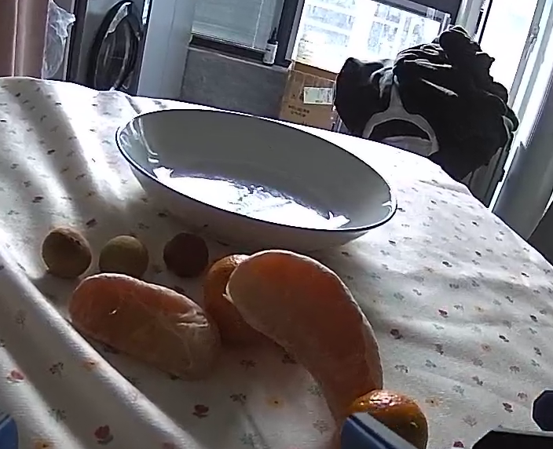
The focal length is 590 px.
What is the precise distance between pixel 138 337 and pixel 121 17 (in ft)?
6.214

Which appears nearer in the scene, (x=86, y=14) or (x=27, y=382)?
(x=27, y=382)

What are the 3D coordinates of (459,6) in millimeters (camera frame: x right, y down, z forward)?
(934, -1085, 2678)

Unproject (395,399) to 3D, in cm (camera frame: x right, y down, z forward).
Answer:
(5.1, 7.1, 23.2)

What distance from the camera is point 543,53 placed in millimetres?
1532

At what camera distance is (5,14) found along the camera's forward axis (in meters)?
1.183

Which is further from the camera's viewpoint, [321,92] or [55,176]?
[321,92]

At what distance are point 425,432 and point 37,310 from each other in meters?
0.183

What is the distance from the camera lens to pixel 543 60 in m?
1.531

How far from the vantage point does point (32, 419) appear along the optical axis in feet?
0.670

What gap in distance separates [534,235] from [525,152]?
0.208 metres

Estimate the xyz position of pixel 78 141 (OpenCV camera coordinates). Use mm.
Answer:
(-155, -68, 442)

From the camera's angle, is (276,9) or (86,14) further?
(276,9)

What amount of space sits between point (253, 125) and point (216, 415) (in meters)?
0.315

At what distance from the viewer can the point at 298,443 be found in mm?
243

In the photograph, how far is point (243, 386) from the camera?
0.266 metres

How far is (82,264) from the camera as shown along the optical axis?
0.300 meters

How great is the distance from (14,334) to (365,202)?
0.931ft

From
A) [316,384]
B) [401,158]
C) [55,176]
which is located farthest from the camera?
[401,158]

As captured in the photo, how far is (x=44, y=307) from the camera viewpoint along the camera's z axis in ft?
0.839

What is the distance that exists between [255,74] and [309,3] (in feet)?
1.596

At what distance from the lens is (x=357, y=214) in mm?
437

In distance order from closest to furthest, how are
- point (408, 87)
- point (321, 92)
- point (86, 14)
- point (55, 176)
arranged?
point (55, 176), point (408, 87), point (86, 14), point (321, 92)
